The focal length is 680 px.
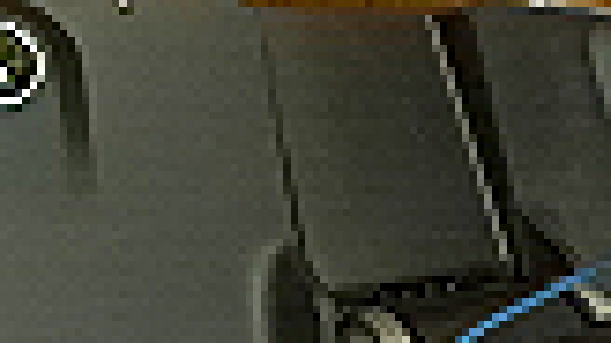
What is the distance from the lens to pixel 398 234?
52.7cm

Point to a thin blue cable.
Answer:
(502, 316)

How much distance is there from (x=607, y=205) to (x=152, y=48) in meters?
0.396

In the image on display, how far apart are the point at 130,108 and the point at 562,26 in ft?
1.285

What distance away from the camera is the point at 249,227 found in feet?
1.507

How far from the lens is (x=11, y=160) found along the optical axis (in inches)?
17.02

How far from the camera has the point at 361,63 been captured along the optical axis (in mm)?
578

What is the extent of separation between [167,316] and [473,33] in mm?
343

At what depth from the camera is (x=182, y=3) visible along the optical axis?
1.614ft

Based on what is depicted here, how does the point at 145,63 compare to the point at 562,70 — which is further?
the point at 562,70

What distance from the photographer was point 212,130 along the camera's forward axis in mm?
472

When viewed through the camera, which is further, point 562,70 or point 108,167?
point 562,70

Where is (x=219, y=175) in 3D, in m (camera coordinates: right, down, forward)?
(-0.057, 0.003, 0.465)

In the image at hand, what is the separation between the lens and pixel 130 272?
43.6 cm

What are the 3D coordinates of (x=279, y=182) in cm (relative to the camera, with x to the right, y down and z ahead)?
(-1.7, 0.8, 47.3)

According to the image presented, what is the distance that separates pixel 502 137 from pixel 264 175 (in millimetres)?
209

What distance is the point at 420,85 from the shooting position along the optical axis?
0.589 m
